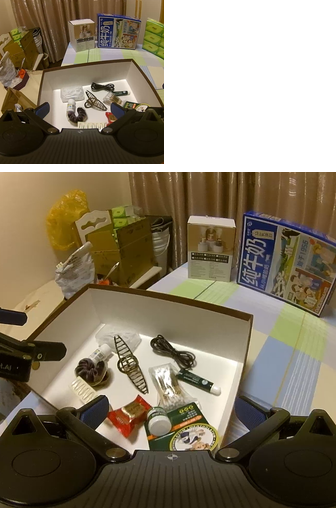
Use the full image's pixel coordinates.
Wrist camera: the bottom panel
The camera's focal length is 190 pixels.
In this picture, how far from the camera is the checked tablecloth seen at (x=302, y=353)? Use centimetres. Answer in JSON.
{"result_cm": 36.1}

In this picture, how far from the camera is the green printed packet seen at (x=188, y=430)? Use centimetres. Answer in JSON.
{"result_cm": 24.6}

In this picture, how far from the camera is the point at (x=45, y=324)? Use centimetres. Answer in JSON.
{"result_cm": 31.1}

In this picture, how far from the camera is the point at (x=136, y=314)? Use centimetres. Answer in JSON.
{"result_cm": 39.4}

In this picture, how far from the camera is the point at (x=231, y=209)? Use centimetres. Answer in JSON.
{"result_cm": 110.5}

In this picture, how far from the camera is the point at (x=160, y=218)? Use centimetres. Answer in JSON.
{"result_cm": 129.2}

